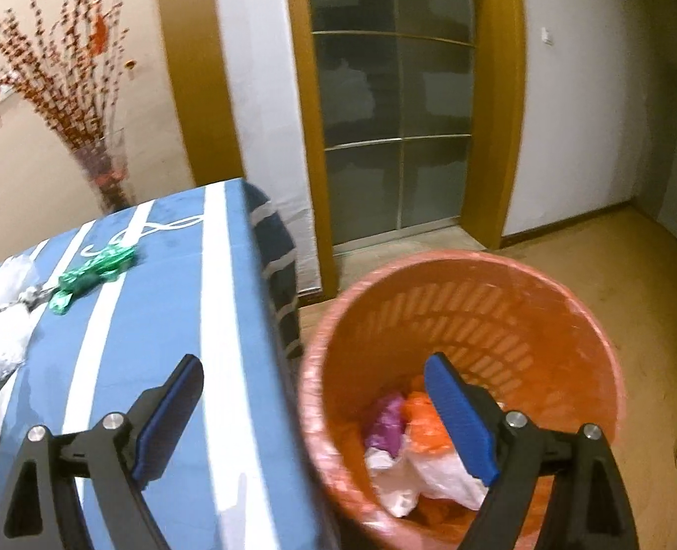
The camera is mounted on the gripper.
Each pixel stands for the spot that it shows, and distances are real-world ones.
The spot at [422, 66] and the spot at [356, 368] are 137.8cm apart.
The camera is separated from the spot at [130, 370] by 19.1cm.
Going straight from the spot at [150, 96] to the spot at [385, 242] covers 131.6cm.
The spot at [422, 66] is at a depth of 111.7cm.
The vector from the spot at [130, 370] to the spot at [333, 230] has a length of 135.0cm.
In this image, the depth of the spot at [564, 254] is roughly 153.1cm.
